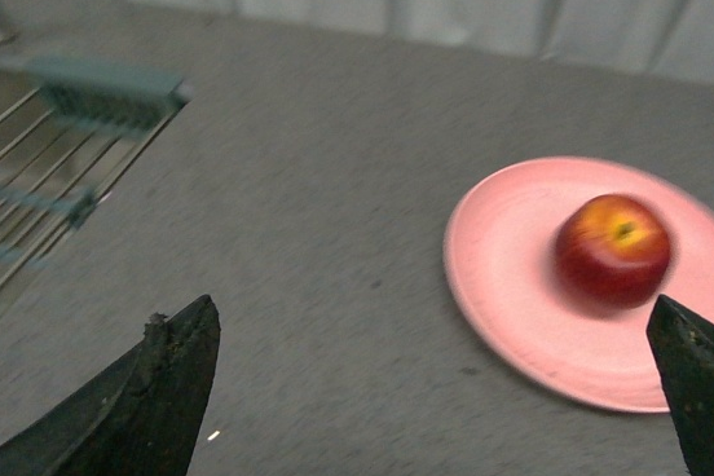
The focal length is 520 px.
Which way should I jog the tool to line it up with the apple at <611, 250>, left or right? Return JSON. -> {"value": "right"}
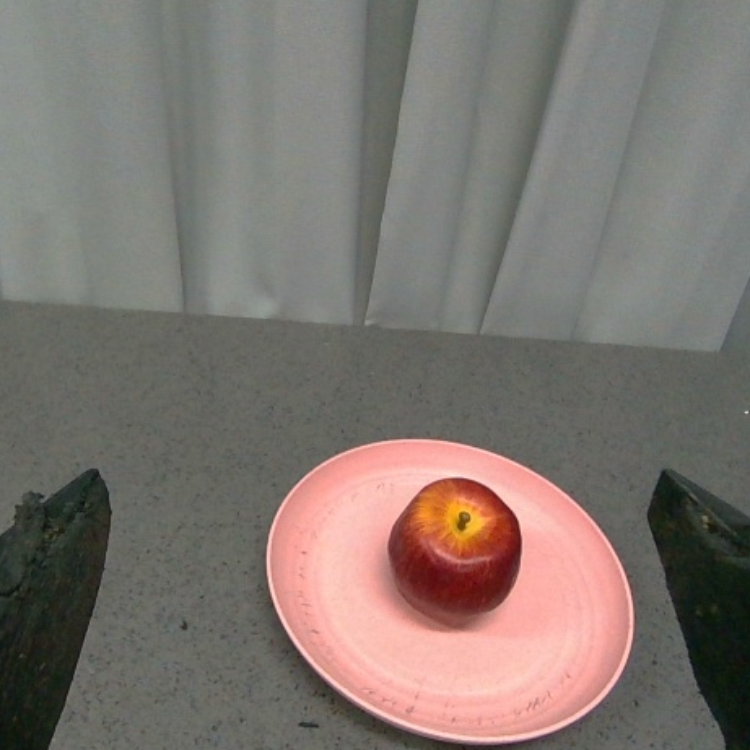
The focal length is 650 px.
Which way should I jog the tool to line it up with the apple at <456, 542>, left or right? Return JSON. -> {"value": "right"}
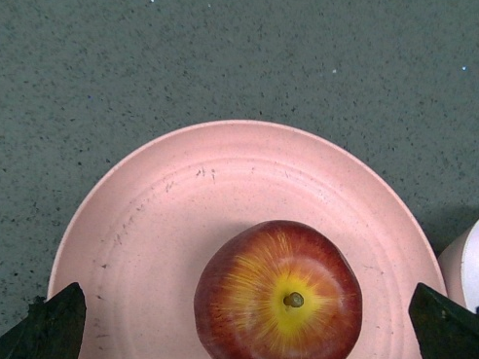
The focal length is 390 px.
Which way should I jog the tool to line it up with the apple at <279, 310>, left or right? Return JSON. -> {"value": "right"}
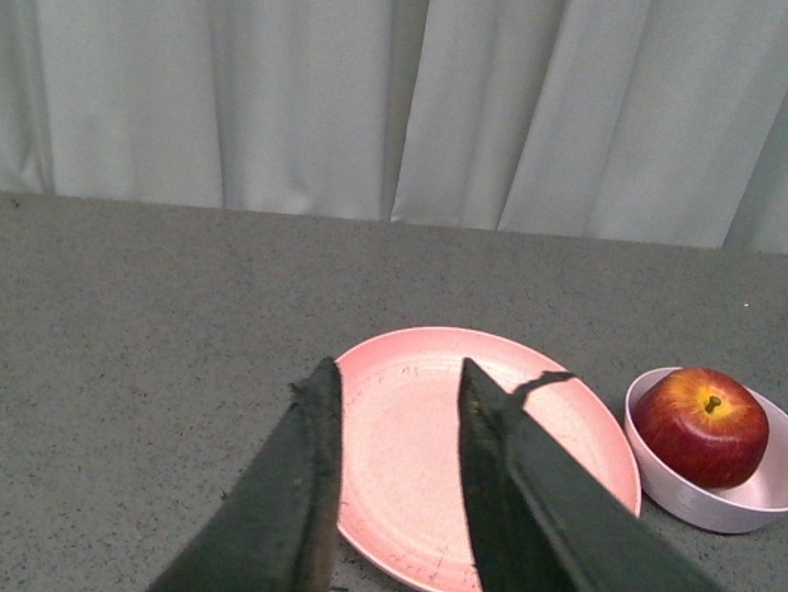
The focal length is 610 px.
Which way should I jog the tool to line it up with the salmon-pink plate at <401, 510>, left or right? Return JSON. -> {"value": "right"}
